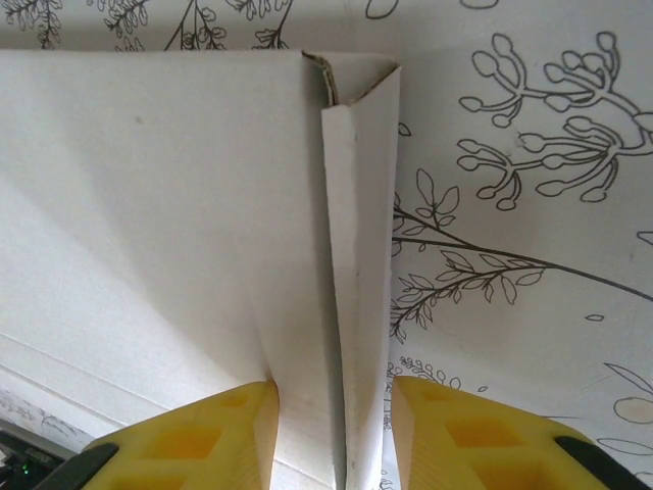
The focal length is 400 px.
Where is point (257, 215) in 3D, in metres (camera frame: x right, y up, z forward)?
(-0.014, 0.006, 0.079)

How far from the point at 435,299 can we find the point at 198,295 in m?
0.06

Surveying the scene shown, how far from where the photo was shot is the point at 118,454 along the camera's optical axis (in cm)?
6.1

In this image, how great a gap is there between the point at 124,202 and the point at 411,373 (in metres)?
0.09

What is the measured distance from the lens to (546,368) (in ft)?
0.29

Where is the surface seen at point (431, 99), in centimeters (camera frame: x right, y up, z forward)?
(1.8, 2.6, 7.2)

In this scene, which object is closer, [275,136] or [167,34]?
[275,136]

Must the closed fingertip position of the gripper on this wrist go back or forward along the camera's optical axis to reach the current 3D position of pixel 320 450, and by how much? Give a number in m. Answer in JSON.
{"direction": "forward", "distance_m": 0.019}

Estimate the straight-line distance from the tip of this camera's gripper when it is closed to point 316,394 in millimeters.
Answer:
7

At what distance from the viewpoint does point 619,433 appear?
90 mm

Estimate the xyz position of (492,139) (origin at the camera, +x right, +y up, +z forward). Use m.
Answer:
(0.029, 0.019, 0.070)

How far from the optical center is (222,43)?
0.275 feet

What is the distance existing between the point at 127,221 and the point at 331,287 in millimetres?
59

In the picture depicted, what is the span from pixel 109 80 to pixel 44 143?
3.6 centimetres

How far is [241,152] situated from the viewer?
73 millimetres

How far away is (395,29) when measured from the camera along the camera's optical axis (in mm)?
68

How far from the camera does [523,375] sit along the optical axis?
93mm

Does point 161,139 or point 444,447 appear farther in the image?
point 161,139

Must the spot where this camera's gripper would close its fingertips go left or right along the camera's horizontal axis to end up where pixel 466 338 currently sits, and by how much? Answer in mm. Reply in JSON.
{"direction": "right", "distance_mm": 32}

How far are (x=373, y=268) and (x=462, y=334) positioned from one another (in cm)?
3.0

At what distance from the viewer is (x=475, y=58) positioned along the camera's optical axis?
6.5 centimetres

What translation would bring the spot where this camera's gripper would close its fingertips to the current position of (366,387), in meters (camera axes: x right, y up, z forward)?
(0.008, 0.000, 0.005)

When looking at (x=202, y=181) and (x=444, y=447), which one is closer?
(x=444, y=447)

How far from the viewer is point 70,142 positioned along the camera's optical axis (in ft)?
0.32

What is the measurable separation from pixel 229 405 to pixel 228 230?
0.04 meters
